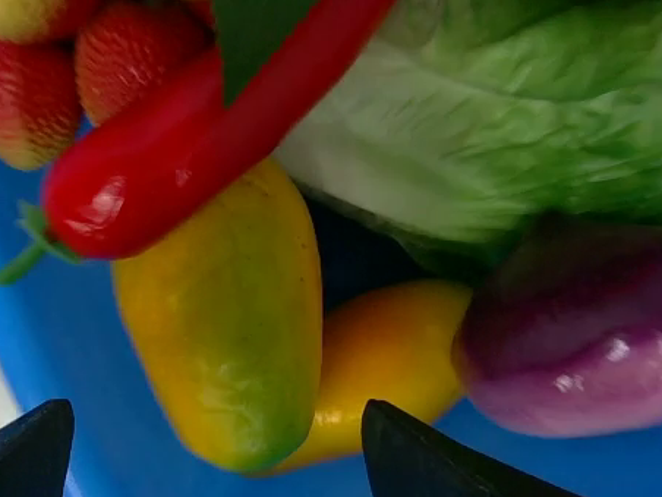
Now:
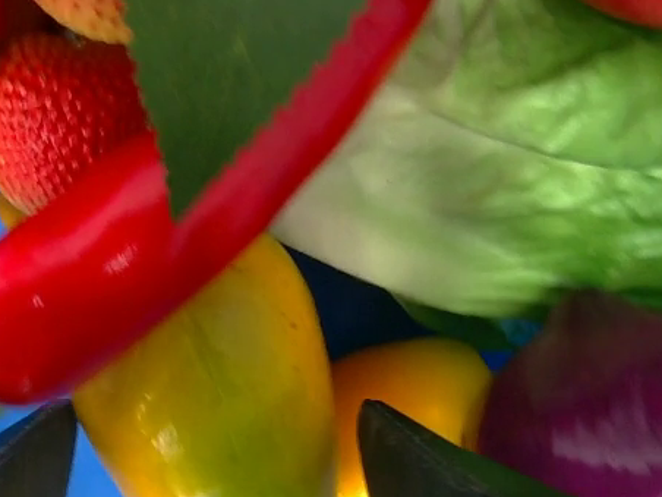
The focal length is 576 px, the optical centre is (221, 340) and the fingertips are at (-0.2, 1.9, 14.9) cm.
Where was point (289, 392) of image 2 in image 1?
[294, 296]
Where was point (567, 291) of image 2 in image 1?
[535, 216]
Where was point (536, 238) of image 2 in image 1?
[508, 171]
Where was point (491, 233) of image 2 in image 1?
[472, 170]
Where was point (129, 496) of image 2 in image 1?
[151, 371]
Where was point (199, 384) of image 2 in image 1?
[228, 277]
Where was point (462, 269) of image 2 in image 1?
[449, 201]
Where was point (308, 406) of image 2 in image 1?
[307, 311]
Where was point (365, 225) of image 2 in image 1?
[369, 165]
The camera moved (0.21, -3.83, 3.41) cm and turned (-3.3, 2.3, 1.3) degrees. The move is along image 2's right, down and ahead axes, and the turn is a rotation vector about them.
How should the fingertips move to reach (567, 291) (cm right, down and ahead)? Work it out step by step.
Same point in image 1: (535, 216)
Lens distortion: small
With the camera's turn undone = (535, 216) rotated by (3.3, -2.3, -1.3) degrees = (507, 177)
Shift in y = 177 - 291 = -114 px
Pixels from centre = 177 - 340 = -163 px
Depth = (focal length × move down - pixels from centre × move ahead) / shift = (576 × (-3.83) - (-163) × 3.41) / (-114) = (-2206.08 - (-555.83)) / (-114) = -1650.25 / (-114) = 14.5 cm
Right of the camera = (x - centre x) × depth / focal length = (567 - 221) × 14.5 / 576 = 8.7 cm
Down from the camera = (y - centre y) × depth / focal length = (291 - 340) × 14.5 / 576 = -1.2 cm
From the fingertips = (right, down, depth) - fingertips = (8.7, -1.2, 14.5) - (-0.2, 1.9, 14.9) = (8.9, -3.1, -0.4) cm
Between the fingers? no
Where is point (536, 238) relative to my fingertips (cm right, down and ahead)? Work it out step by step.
Same point in image 1: (508, 171)
Lens distortion: small
With the camera's turn undone = (508, 171) rotated by (3.3, -2.3, -1.3) degrees = (481, 132)
Shift in y = 132 - 238 = -106 px
Pixels from centre = 132 - 340 = -208 px
Depth = (focal length × move down - pixels from centre × move ahead) / shift = (576 × (-3.83) - (-208) × 3.41) / (-106) = (-2206.08 - (-709.28)) / (-106) = -1496.8 / (-106) = 14.1 cm
Right of the camera ≈ 7.8 cm
Down from the camera ≈ -2.6 cm
From the fingertips = (right, down, depth) - fingertips = (7.8, -2.6, 14.1) - (-0.2, 1.9, 14.9) = (8.0, -4.5, -0.8) cm
Between the fingers? no
